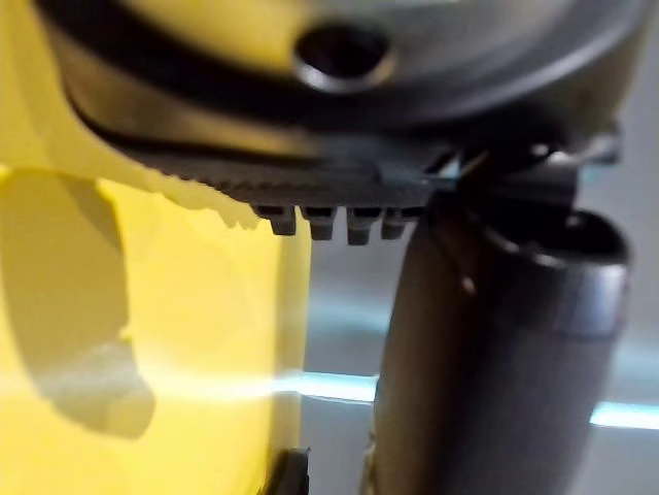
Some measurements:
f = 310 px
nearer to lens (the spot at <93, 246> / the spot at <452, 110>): The spot at <452, 110>.
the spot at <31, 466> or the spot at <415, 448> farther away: The spot at <31, 466>.
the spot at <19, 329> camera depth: 8 centimetres.
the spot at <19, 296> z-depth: 8 centimetres.
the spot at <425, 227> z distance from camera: 6 centimetres.
